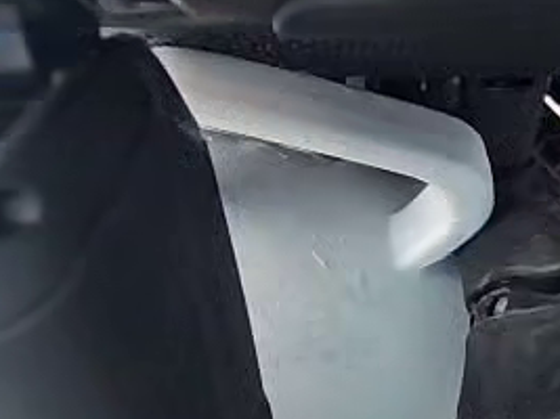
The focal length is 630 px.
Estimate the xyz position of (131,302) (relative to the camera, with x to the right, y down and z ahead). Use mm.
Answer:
(-13, 8, 60)

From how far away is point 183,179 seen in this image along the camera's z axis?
0.066m

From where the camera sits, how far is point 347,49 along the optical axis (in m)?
0.067

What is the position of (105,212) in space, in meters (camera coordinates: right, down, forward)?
(-0.015, 0.000, 0.058)

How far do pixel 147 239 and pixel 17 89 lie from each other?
1.7 cm

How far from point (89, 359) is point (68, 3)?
0.031m

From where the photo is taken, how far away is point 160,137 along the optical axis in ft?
0.207

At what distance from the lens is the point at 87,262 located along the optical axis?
0.057 m

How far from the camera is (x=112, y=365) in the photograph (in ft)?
0.196

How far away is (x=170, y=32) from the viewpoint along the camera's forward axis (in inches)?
2.65

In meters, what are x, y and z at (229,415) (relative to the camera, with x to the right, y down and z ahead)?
(-0.005, 0.023, 0.073)

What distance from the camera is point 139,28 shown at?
66 millimetres

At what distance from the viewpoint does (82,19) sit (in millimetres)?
60

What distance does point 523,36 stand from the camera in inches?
2.37

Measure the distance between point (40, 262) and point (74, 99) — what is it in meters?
0.014
